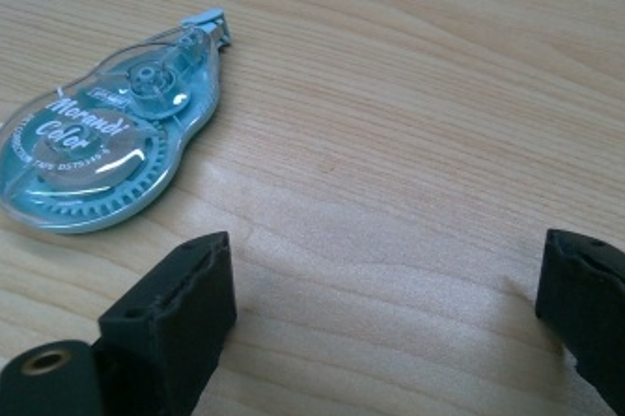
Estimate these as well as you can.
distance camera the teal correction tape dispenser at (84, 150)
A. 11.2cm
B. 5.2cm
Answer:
A.
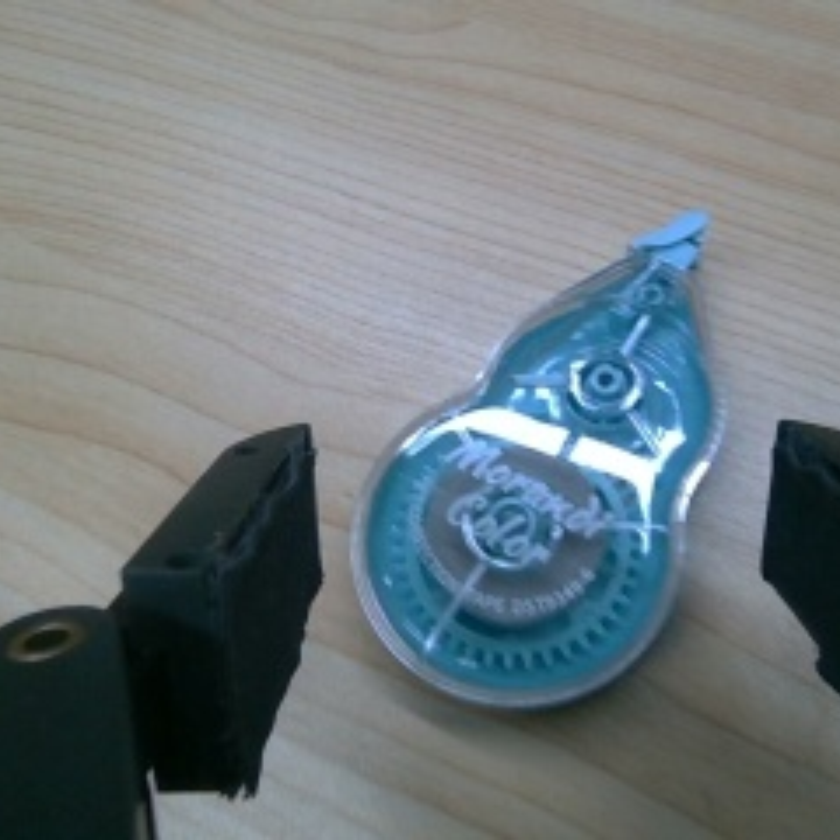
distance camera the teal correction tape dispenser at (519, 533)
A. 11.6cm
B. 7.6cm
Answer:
A.
